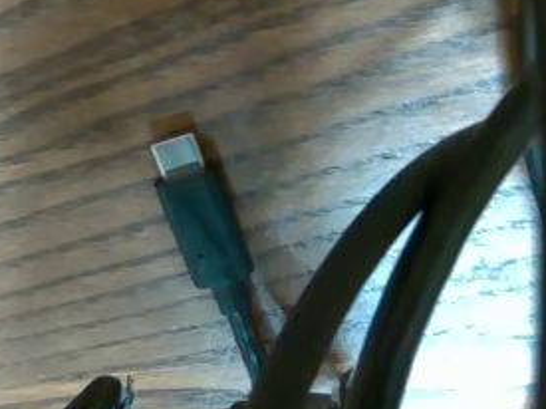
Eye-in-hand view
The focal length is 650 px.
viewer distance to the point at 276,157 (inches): 4.6
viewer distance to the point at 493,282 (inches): 5.0
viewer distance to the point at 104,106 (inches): 4.4
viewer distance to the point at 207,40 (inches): 4.2
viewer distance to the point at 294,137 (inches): 4.5
